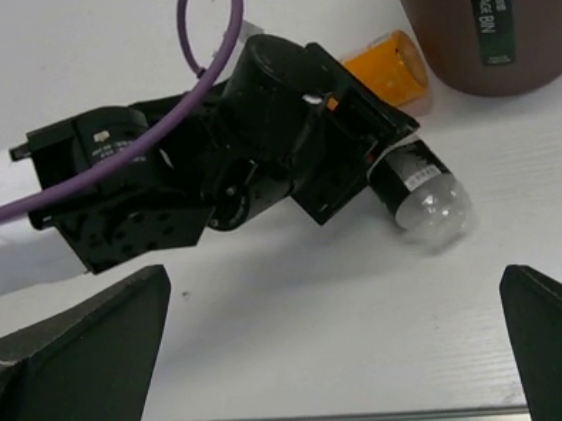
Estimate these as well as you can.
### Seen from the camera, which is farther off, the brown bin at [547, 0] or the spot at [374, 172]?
Between the brown bin at [547, 0] and the spot at [374, 172], the one lying at greater depth is the spot at [374, 172].

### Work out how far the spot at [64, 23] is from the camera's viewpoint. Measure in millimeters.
Measured from the camera, the spot at [64, 23] is 801 mm away.

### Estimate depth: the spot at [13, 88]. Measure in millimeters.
The camera sees the spot at [13, 88] at a depth of 791 mm.

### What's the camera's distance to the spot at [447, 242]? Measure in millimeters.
The spot at [447, 242] appears at a camera distance of 472 mm.

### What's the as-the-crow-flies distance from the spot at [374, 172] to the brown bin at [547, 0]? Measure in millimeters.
The estimated distance from the brown bin at [547, 0] to the spot at [374, 172] is 186 mm.

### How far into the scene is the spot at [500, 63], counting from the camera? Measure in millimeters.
In camera coordinates, the spot at [500, 63] has a depth of 444 mm.

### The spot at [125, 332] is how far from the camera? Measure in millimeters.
As far as I can tell, the spot at [125, 332] is 127 mm from the camera.

